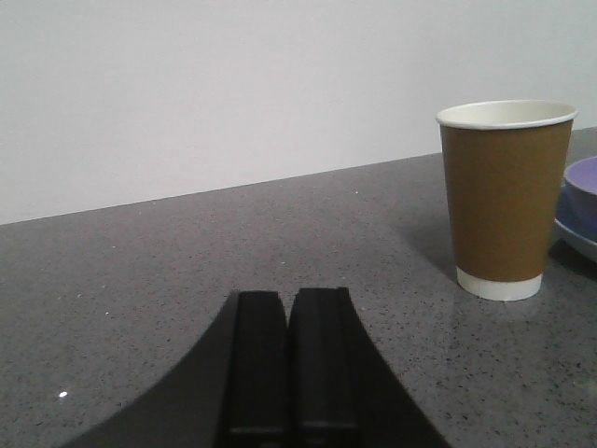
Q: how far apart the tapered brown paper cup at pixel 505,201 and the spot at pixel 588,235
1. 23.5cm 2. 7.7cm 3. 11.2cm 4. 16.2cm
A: 3. 11.2cm
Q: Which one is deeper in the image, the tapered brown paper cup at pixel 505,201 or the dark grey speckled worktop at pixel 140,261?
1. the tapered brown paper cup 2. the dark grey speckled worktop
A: 2. the dark grey speckled worktop
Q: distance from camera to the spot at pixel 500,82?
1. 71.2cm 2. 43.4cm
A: 1. 71.2cm
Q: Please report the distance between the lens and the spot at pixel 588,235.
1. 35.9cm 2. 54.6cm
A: 1. 35.9cm
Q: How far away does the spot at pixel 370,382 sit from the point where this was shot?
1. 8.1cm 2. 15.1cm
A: 1. 8.1cm
